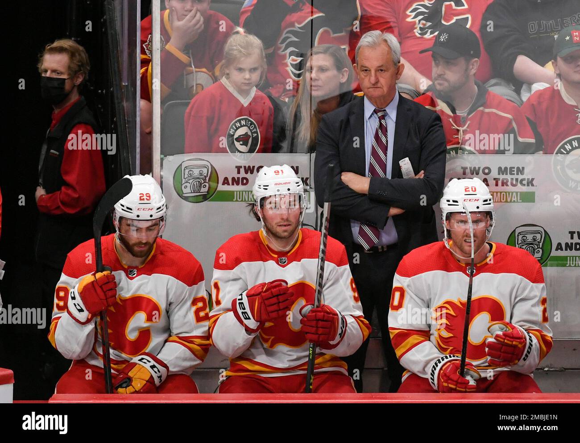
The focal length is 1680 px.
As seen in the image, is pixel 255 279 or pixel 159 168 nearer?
pixel 255 279

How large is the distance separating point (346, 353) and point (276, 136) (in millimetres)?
2146

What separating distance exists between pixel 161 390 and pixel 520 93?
3003 millimetres

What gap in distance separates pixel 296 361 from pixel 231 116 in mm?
2161

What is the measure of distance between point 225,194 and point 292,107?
567 mm

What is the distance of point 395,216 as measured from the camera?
780cm

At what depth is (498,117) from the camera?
865cm

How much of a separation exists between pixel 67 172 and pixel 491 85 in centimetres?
222

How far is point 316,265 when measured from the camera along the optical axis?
22.8ft

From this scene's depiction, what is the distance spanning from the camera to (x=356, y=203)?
7.67 metres

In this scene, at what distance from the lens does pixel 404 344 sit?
21.9 feet

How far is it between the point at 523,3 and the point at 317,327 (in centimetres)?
300

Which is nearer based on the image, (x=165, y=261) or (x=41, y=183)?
(x=165, y=261)

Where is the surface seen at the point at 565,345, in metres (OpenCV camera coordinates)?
(1.38, 0.62, 8.44)

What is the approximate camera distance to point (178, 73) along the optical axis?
27.9ft

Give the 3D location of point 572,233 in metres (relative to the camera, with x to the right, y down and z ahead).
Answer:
(1.45, 0.06, 8.62)

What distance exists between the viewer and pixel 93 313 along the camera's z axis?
20.7ft

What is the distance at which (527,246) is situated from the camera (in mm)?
8625

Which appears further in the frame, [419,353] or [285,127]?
[285,127]

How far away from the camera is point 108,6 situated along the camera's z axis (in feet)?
28.9

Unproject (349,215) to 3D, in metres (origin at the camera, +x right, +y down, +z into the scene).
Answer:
(0.27, -0.03, 7.74)
